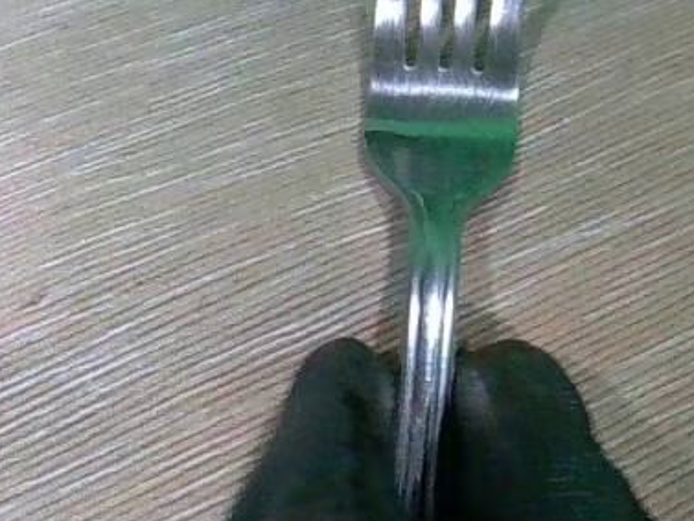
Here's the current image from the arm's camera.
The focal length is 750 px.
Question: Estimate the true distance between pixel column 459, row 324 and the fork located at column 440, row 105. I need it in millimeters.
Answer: The fork located at column 440, row 105 lies at a distance from pixel column 459, row 324 of about 37 millimeters.

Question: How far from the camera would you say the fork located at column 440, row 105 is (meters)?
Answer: From the lens, the fork located at column 440, row 105 is about 0.120 meters away.

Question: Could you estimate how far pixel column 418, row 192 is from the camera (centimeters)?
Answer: From the viewpoint of this photo, pixel column 418, row 192 is 10.9 centimeters away.

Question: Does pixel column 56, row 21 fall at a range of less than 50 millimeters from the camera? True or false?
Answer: False.

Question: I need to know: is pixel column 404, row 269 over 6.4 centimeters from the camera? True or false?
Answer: True.

